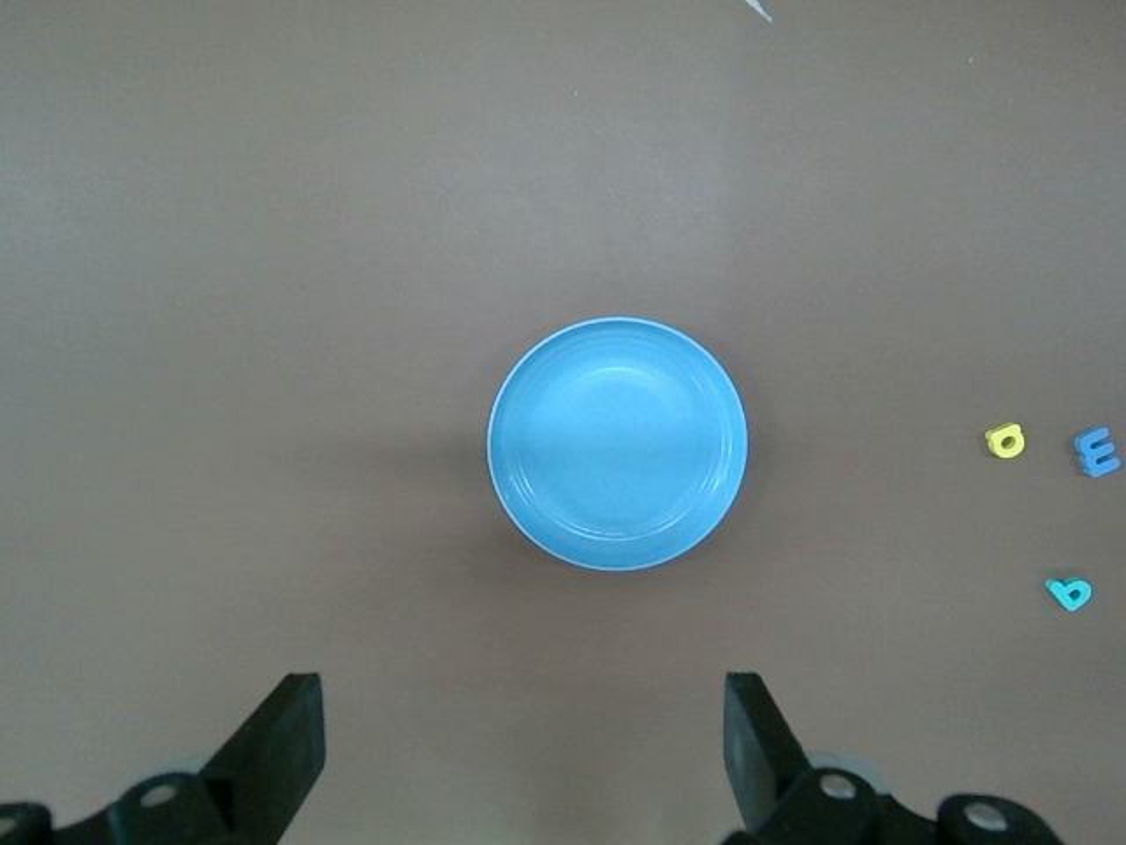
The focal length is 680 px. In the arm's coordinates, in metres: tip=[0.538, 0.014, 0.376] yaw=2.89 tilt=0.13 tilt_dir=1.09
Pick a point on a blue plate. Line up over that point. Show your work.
Blue plate: at (620, 439)
Where the gripper would land: (569, 406)
Error right in the image ≈ 0.039 m
Error up in the image ≈ -0.026 m
Image right, in the arm's axes = (cos(yaw), sin(yaw)) = (cos(2.89), sin(2.89)) = (-0.969, 0.249)
Image up, in the arm's axes = (-sin(yaw), cos(yaw)) = (-0.249, -0.969)
Move = error right * image right + error up * image up = 0.039 * (-0.969, 0.249) + (-0.026) * (-0.249, -0.969) = (-0.031, 0.035) m
Goal = tip + move = (0.538, 0.014) + (-0.031, 0.035) = (0.507, 0.049) m
Length of the move = sqrt((-0.031)^2 + 0.035^2) = 0.047 m
Already lined up (within 0.02 m)? 0.047 >= 0.02, so no
